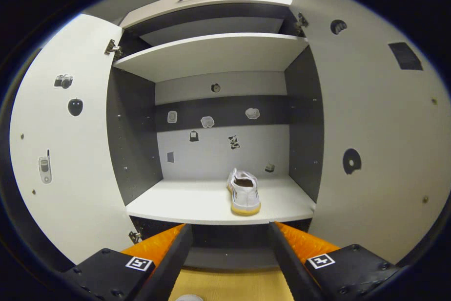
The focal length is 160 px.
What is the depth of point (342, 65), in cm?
14.7
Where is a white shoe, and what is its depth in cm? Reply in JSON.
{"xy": [249, 206], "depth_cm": 30.5}
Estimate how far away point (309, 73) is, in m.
0.29
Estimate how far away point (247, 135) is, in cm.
53.7
